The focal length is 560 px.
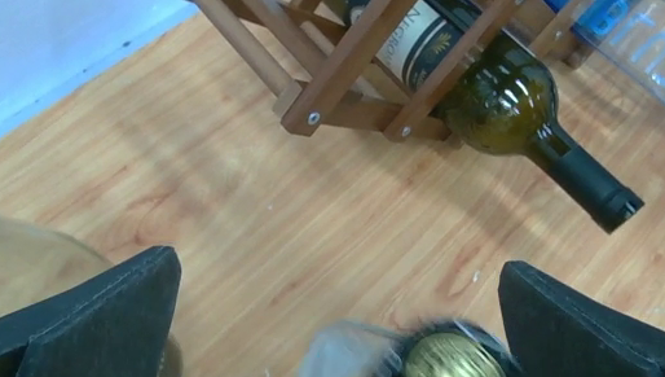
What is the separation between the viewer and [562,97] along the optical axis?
49.6cm

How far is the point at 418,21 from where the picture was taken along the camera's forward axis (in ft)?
1.25

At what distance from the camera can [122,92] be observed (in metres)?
0.49

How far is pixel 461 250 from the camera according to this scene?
42.0cm

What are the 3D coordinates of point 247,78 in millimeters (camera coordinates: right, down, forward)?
(-75, -97, 498)

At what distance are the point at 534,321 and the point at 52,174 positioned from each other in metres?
0.42

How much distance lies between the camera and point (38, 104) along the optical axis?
477mm

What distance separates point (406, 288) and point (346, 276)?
4.5 cm

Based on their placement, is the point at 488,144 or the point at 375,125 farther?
the point at 488,144

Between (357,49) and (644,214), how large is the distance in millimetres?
309

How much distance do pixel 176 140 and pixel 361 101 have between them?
20.2 centimetres

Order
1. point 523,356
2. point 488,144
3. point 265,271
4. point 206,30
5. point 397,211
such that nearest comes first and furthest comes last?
point 523,356 < point 488,144 < point 265,271 < point 397,211 < point 206,30

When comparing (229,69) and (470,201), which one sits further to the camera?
(229,69)

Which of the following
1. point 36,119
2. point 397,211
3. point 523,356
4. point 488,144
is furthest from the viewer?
point 36,119

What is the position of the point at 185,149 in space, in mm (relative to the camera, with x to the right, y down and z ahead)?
(-120, -32, 458)

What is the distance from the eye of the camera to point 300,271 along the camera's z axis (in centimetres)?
40.9

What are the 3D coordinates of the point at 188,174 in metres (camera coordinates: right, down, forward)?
(-0.115, -0.011, 0.447)

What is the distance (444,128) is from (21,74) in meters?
0.35

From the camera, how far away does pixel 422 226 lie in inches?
16.90

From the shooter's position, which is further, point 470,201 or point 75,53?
point 75,53

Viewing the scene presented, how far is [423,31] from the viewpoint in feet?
1.25

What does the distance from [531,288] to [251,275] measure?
0.30 m

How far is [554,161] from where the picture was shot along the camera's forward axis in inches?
14.15
